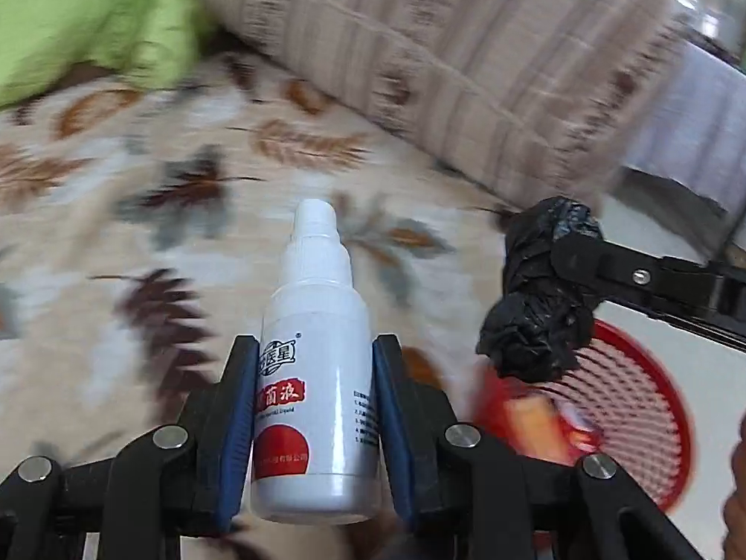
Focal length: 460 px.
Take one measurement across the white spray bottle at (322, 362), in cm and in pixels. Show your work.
Physical size ~ 2.7 cm
Edge pixels: (259, 357), (373, 366)
Size in pixels = sqrt((373 - 259)**2 + (366 - 357)**2) = 114 px
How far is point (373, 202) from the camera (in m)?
0.472
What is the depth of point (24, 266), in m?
0.313
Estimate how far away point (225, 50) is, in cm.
82.1
